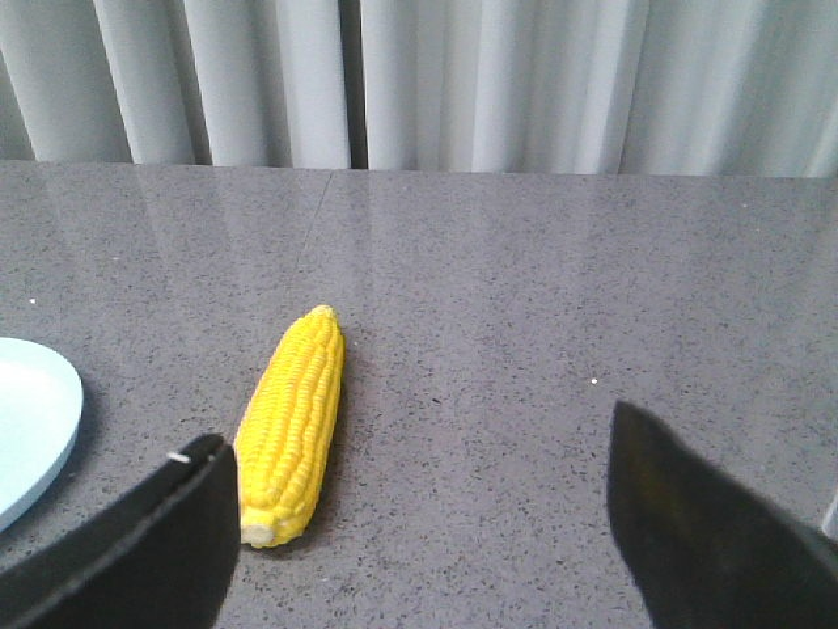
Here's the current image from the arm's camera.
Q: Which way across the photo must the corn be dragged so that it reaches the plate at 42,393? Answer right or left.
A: left
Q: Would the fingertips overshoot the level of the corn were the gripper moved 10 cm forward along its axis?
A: no
